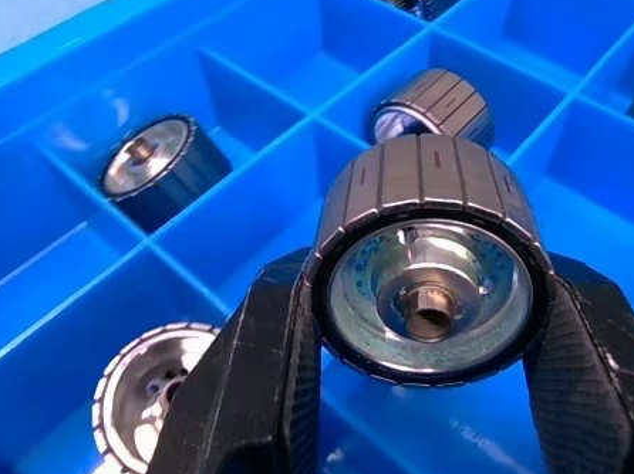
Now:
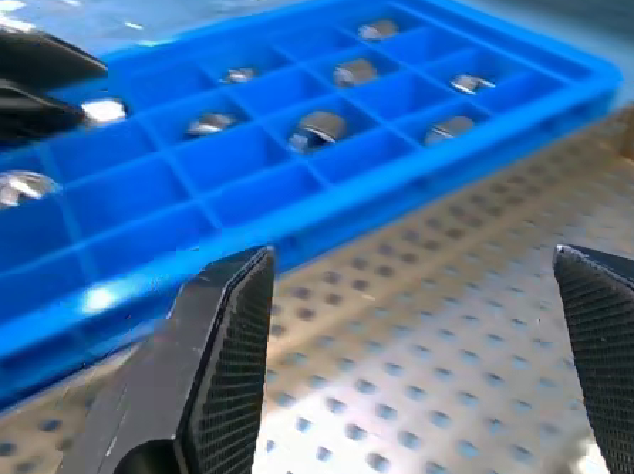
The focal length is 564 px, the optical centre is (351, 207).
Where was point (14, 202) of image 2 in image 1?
out of view
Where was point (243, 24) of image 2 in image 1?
[132, 18]
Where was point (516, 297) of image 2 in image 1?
out of view
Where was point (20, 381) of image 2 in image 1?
out of view
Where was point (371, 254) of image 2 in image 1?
out of view
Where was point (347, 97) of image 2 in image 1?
hidden
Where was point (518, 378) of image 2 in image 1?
out of view
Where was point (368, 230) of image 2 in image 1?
out of view
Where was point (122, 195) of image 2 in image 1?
out of view
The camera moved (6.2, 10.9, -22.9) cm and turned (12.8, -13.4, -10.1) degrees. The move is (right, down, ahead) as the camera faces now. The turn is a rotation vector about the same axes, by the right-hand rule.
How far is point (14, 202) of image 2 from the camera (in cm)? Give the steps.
Same point in image 1: out of view, so can't triangulate
Depth ~ 27.5 cm
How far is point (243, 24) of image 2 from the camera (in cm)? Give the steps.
Same point in image 1: (132, 18)
Lens distortion: small
With the camera's turn undone = (132, 18) rotated by (-12.8, 13.4, 10.1) degrees = (302, 136)
Shift in y = 136 - 24 = 112 px
Pixels from centre = 136 - 207 = -71 px
Depth = (focal length * move down - pixels from centre * move ahead) / shift = (564 * 10.9 - (-71) * (-22.9)) / 112 = (6147.6 - 1625.9) / 112 = 4521.7 / 112 = 40.4 cm
